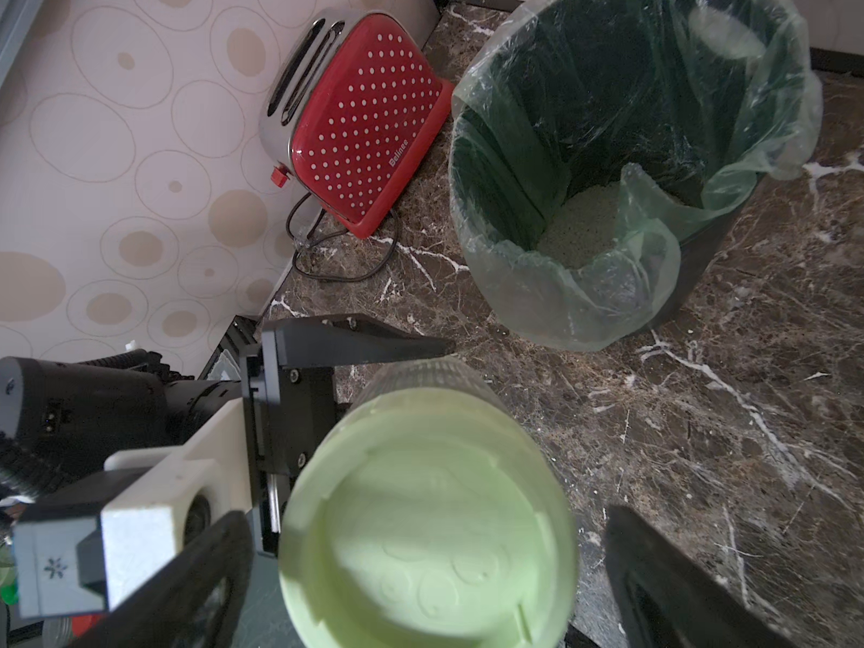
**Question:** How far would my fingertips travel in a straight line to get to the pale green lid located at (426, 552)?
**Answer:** 0.6 cm.

